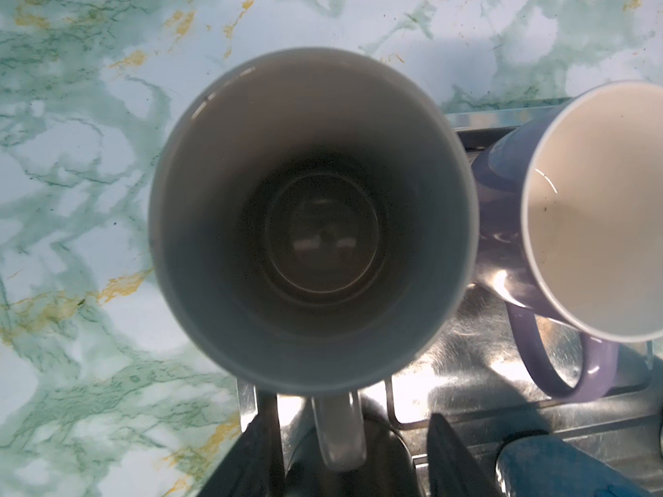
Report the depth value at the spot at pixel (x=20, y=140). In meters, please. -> 0.186 m.
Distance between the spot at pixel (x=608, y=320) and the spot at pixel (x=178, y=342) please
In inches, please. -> 8.3 in.
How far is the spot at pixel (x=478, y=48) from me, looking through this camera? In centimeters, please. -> 19.5 cm.
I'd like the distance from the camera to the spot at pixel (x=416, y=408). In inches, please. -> 8.0 in.
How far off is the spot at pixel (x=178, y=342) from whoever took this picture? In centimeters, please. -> 19.5 cm.
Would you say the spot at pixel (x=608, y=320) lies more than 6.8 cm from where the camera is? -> Yes.
